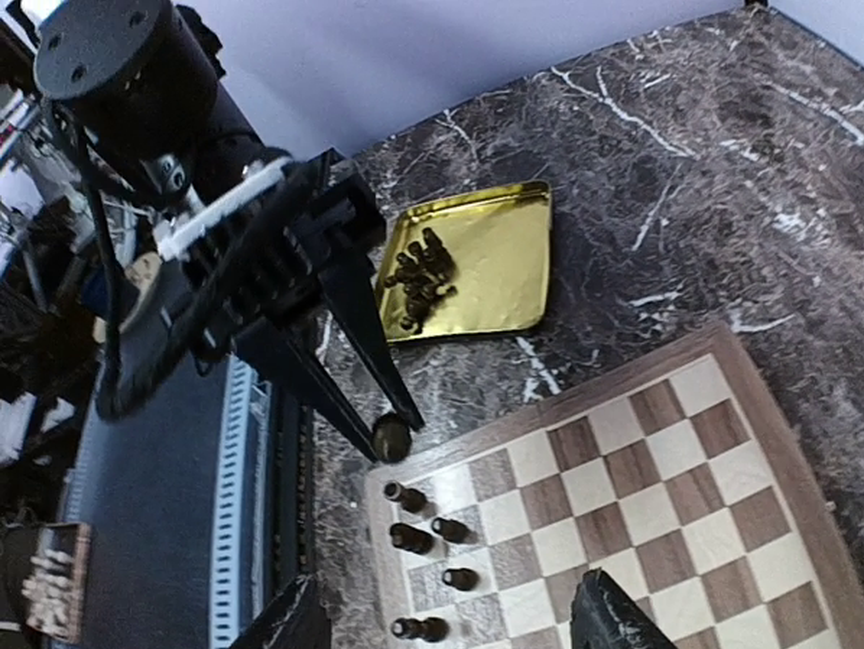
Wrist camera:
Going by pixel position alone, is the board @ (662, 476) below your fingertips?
No.
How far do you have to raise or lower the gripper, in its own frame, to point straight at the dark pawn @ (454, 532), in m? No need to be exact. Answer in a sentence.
For the arm to point straight at the dark pawn @ (454, 532), its up/down shift in the gripper's own frame is 0.15 m down.
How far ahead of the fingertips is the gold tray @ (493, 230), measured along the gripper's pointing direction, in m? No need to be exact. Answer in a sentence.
The approach-axis offset between the TCP and the gold tray @ (493, 230) is 0.42 m.
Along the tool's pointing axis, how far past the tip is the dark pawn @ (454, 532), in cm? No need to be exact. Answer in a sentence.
Depth-wise, along the approach, the dark pawn @ (454, 532) lies in front of the fingers by 16 cm.
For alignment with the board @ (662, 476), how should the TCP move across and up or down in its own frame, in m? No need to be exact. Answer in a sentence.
The in-plane displacement from the gripper axis to the board @ (662, 476) amounts to 0.13 m right and 0.10 m down.
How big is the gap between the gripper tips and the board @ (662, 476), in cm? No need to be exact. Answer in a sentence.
Measured from the fingertips, the board @ (662, 476) is 22 cm away.
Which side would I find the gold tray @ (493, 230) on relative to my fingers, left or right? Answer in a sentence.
To line up with the gold tray @ (493, 230), the gripper must shift right.
